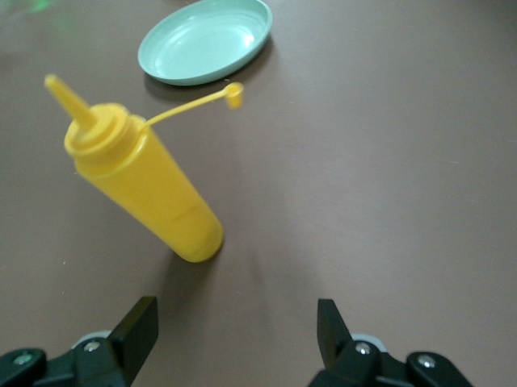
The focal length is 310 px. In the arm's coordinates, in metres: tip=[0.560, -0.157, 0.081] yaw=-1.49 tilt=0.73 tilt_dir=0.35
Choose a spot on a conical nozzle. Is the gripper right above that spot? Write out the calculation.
Conical nozzle: pixel (77, 109)
Where the gripper would land: (272, 334)
Error right in the image ≈ -0.061 m
Error up in the image ≈ 0.080 m
Image right, in the arm's axes = (cos(yaw), sin(yaw)) = (cos(-1.49), sin(-1.49)) = (0.081, -0.997)
Image up, in the arm's axes = (-sin(yaw), cos(yaw)) = (0.997, 0.081)
Move = error right · image right + error up · image up = -0.061 · (0.081, -0.997) + 0.080 · (0.997, 0.081) = (0.075, 0.067) m
New position = tip + move = (0.560, -0.157) + (0.075, 0.067) = (0.635, -0.090) m
Length of the move = √(0.075² + 0.067²) = 0.101 m
Lined up (within 0.02 m)? 0.101 ≥ 0.02, so no
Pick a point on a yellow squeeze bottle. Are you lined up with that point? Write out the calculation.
Yellow squeeze bottle: pixel (119, 155)
Where the gripper would land: (272, 334)
Error right in the image ≈ -0.051 m
Error up in the image ≈ 0.068 m
Image right, in the arm's axes = (cos(yaw), sin(yaw)) = (cos(-1.49), sin(-1.49)) = (0.081, -0.997)
Image up, in the arm's axes = (-sin(yaw), cos(yaw)) = (0.997, 0.081)
Move = error right · image right + error up · image up = -0.051 · (0.081, -0.997) + 0.068 · (0.997, 0.081) = (0.064, 0.056) m
New position = tip + move = (0.560, -0.157) + (0.064, 0.056) = (0.624, -0.101) m
Length of the move = √(0.064² + 0.056²) = 0.085 m
Lined up (within 0.02 m)? 0.085 ≥ 0.02, so no
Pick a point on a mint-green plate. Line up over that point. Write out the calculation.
Mint-green plate: pixel (203, 42)
Where the gripper would land: (272, 334)
Error right in the image ≈ -0.088 m
Error up in the image ≈ 0.406 m
Image right, in the arm's axes = (cos(yaw), sin(yaw)) = (cos(-1.49), sin(-1.49)) = (0.081, -0.997)
Image up, in the arm's axes = (-sin(yaw), cos(yaw)) = (0.997, 0.081)
Move = error right · image right + error up · image up = -0.088 · (0.081, -0.997) + 0.406 · (0.997, 0.081) = (0.398, 0.121) m
New position = tip + move = (0.560, -0.157) + (0.398, 0.121) = (0.958, -0.036) m
Length of the move = √(0.398² + 0.121²) = 0.416 m
Lined up already (within 0.02 m)? 0.416 ≥ 0.02, so no
